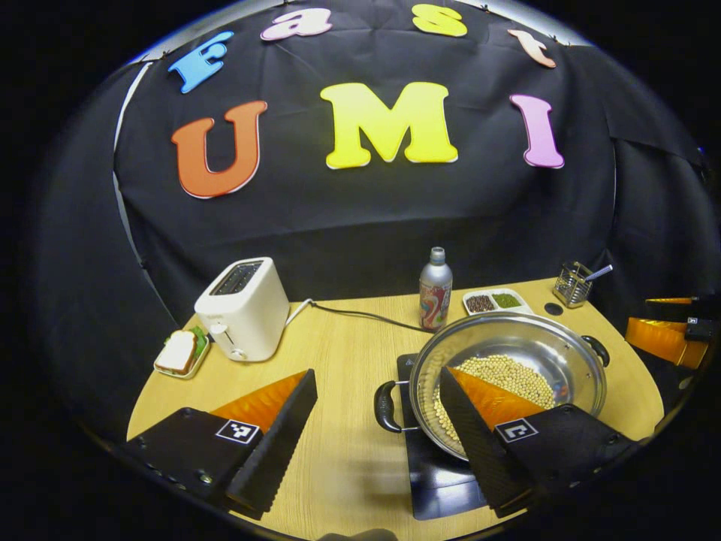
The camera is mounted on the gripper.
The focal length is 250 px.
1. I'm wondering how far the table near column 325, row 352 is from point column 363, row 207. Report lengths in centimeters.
Approximately 41 centimetres
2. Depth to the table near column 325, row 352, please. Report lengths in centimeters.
Approximately 45 centimetres
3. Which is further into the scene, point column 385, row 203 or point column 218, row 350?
Point column 385, row 203
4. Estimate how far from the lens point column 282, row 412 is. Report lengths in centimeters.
Approximately 9 centimetres
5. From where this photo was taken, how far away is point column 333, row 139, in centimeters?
Approximately 50 centimetres
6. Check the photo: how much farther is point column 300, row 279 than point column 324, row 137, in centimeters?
Approximately 19 centimetres
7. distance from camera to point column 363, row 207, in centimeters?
Approximately 60 centimetres
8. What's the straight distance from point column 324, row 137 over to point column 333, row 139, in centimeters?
Approximately 2 centimetres
